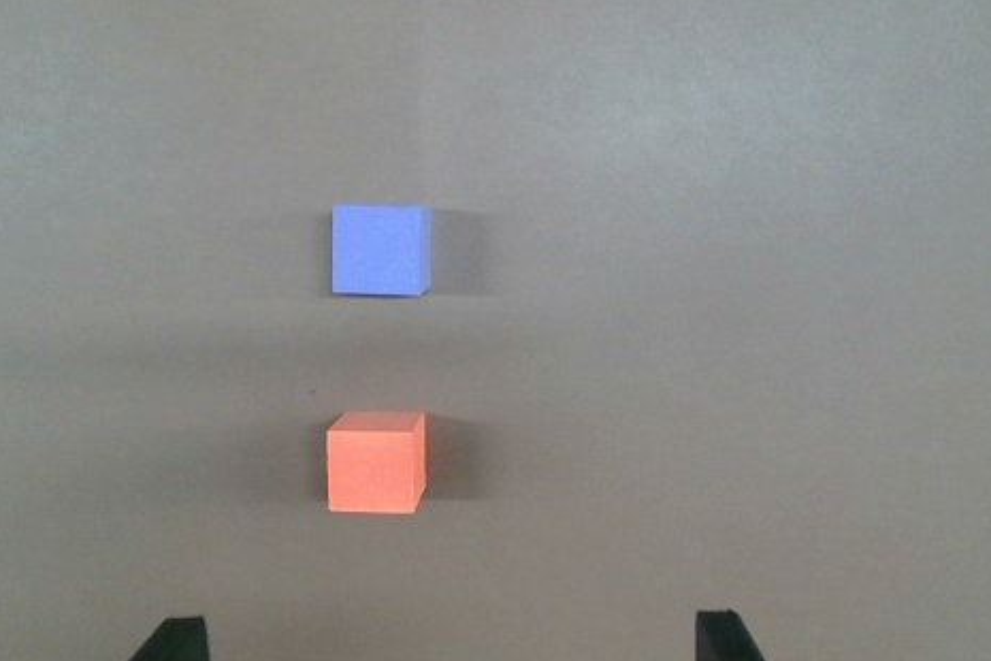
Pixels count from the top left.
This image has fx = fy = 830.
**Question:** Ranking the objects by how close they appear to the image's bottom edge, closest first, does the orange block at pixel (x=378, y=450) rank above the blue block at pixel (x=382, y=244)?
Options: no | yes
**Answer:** yes

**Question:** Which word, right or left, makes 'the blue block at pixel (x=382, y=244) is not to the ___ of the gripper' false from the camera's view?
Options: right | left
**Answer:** left

